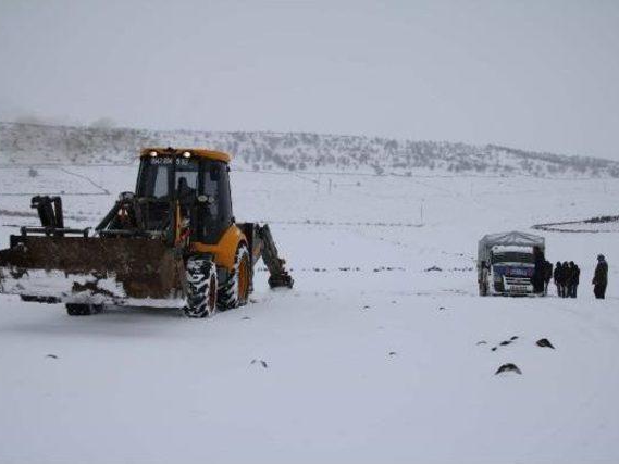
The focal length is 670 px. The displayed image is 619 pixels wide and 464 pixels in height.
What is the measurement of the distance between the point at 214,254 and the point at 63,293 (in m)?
2.80

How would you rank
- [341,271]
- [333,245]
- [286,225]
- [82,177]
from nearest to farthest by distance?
[341,271], [333,245], [286,225], [82,177]

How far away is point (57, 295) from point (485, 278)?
16168 mm

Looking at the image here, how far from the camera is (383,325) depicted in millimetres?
9678

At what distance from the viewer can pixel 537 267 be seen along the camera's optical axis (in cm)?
2095

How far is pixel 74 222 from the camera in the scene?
4031 cm

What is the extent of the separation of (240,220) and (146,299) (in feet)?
146

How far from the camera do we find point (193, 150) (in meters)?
11.0

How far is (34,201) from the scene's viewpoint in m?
9.67

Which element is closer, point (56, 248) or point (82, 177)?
point (56, 248)

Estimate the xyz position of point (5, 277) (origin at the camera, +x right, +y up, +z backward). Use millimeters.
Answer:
(-3893, -586, -8652)

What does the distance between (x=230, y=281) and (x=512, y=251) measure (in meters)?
13.3

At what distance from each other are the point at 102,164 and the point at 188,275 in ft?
238

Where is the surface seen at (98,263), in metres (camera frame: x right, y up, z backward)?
(-2.68, -0.40, -8.56)

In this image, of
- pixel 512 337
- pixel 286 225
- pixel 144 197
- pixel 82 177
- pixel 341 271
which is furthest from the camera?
pixel 82 177

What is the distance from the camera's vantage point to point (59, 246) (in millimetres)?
8670

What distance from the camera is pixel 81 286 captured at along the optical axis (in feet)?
28.0

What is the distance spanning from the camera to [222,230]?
11.3 meters

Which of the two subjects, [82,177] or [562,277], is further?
[82,177]

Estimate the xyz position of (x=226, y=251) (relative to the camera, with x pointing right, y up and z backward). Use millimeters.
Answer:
(-1368, -324, -11130)

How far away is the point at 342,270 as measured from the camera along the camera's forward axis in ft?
87.7

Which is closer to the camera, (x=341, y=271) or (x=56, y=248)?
(x=56, y=248)

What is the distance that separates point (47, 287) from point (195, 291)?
2.01 meters
